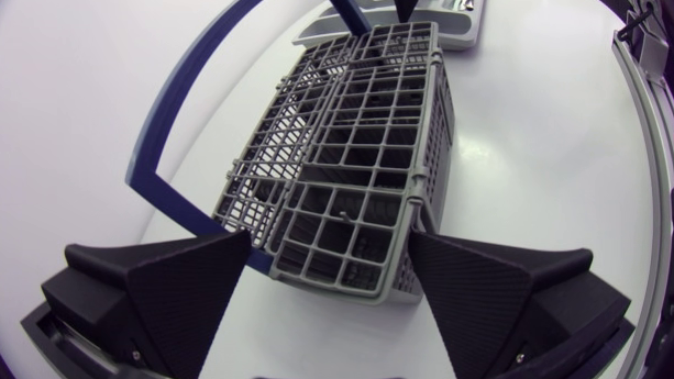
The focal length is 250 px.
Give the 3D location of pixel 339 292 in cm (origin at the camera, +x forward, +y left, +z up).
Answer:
(11.3, -0.1, -5.0)

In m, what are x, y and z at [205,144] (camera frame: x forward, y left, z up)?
(0.537, 0.320, 0.106)

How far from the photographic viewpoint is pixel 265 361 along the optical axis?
22.3 cm

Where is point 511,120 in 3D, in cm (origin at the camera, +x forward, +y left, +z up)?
(21.9, -19.5, 7.3)

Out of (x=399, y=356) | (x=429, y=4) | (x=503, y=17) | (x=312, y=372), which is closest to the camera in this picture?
(x=399, y=356)

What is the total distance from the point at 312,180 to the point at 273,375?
0.225 m

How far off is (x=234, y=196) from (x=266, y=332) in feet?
0.558

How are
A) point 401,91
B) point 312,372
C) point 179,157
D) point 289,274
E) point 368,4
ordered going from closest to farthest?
1. point 289,274
2. point 401,91
3. point 312,372
4. point 368,4
5. point 179,157

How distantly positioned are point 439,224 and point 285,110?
0.170 meters

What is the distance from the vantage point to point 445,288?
2.99 inches

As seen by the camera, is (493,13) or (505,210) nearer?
(505,210)

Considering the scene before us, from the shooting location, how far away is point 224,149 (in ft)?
1.539

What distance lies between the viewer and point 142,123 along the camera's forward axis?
466 mm

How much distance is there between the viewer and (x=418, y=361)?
16.6 cm

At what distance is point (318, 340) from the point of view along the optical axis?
215 millimetres

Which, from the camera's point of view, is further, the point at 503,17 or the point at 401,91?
the point at 503,17

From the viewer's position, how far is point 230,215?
0.576 ft

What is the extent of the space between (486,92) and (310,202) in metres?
0.256

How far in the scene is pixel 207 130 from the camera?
0.574 meters

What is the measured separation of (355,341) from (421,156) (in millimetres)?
176

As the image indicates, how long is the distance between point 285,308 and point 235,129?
0.389 meters

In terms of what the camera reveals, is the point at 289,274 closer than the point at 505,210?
Yes

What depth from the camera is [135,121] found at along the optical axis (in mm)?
450
